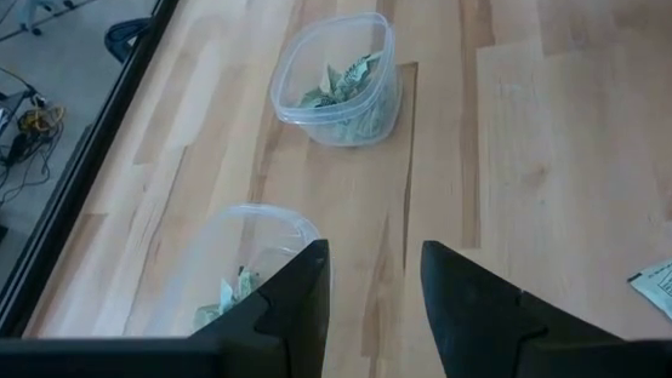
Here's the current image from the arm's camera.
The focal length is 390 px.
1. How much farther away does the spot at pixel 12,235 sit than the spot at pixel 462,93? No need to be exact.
184 centimetres.
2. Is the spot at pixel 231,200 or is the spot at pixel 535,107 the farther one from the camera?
The spot at pixel 231,200.
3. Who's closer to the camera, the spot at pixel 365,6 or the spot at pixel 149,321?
The spot at pixel 149,321.
